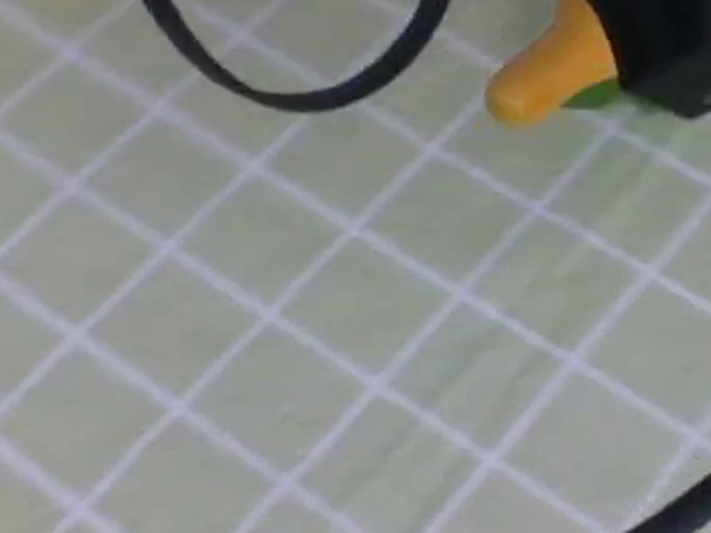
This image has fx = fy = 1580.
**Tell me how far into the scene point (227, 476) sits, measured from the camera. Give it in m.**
0.507 m

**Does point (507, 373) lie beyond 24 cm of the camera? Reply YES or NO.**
YES

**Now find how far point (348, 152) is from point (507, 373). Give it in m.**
0.110 m

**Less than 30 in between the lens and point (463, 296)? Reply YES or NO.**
YES

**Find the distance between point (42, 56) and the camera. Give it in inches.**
24.8 in

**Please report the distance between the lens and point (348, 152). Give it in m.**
0.566 m

